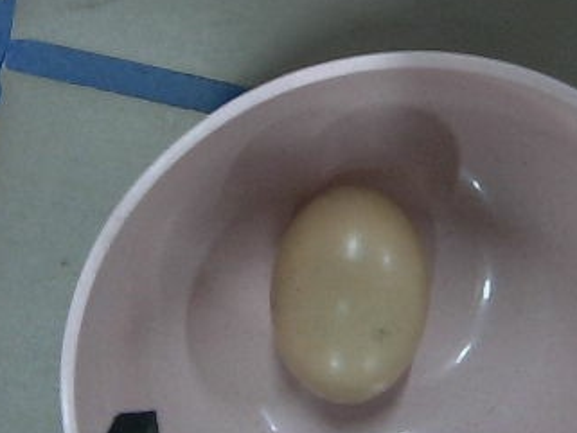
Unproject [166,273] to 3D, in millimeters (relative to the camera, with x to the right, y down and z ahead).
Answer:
(-30, 14, 209)

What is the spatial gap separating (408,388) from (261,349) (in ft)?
0.14

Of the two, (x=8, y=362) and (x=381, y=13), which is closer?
(x=381, y=13)

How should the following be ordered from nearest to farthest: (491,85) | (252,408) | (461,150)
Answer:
(491,85) < (461,150) < (252,408)

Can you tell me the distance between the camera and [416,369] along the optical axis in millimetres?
237

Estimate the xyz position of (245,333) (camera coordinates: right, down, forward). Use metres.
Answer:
(-0.011, 0.031, 0.229)

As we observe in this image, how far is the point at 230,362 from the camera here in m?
0.23

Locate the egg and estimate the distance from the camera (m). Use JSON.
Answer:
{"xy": [349, 290], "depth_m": 0.203}

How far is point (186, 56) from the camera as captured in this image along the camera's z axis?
8.51 inches

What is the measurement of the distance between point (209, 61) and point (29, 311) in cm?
8.7

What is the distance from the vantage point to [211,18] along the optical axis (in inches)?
8.38

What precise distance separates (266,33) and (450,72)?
2.41 inches

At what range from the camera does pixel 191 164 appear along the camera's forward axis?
18.2 centimetres

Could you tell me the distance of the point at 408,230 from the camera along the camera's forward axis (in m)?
0.21

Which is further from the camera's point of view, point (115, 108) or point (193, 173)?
point (115, 108)

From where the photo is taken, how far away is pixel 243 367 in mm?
231

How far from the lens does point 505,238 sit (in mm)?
223
